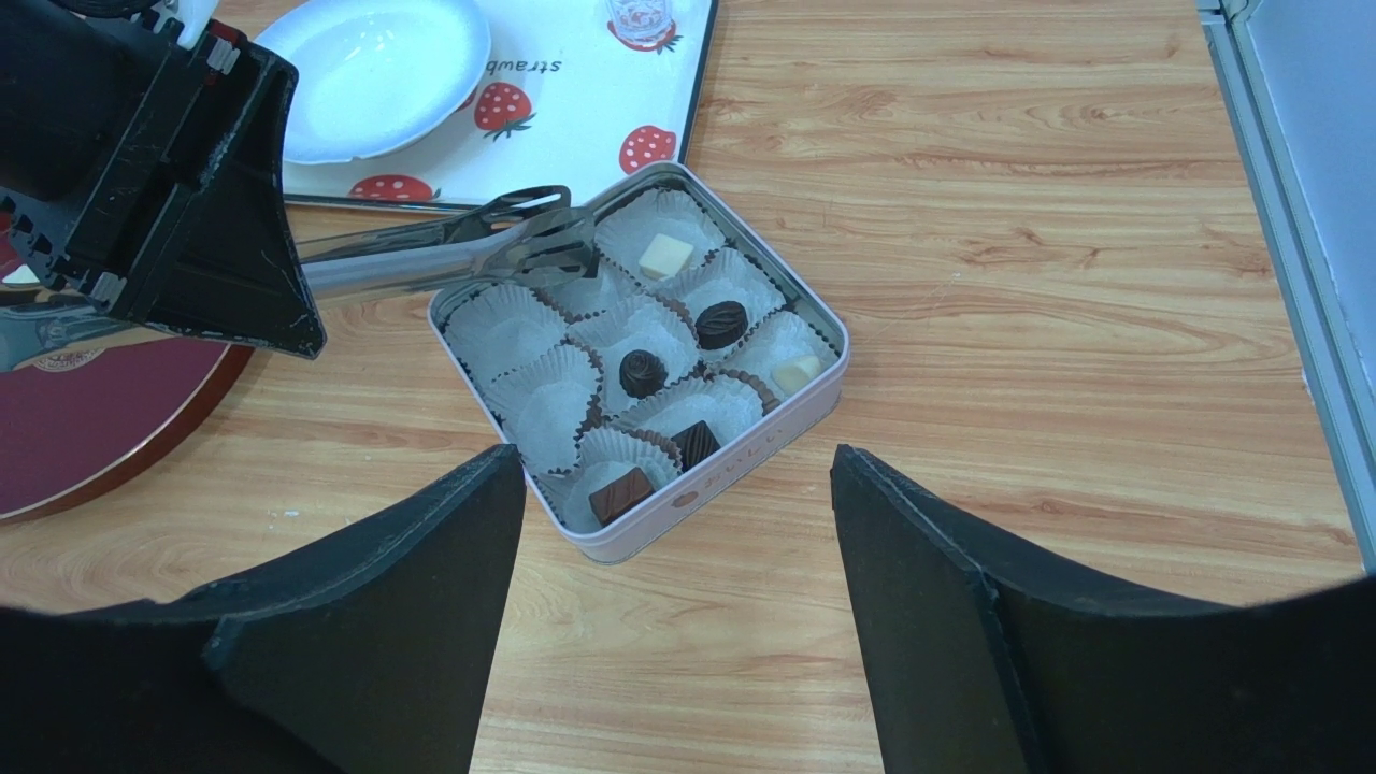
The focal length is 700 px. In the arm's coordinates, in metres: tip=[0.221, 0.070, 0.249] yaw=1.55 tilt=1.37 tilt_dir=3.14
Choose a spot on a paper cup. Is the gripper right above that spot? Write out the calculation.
Paper cup: at (542, 399)
Spot straight below the gripper: (724, 633)
Offset right in the image: about -0.103 m
Offset up in the image: about 0.130 m
Image right, in the arm's axes = (cos(yaw), sin(yaw)) = (cos(1.55), sin(1.55)) = (0.021, 1.000)
Image up, in the arm's axes = (-sin(yaw), cos(yaw)) = (-1.000, 0.021)
Move = offset right * image right + offset up * image up = -0.103 * (0.021, 1.000) + 0.130 * (-1.000, 0.021) = (-0.132, -0.100) m
New position = tip + move = (0.221, 0.070) + (-0.132, -0.100) = (0.089, -0.030) m
Length of the move = sqrt((-0.132)^2 + (-0.100)^2) = 0.166 m
Lined up (within 0.02 m)? 0.166 >= 0.02, so no
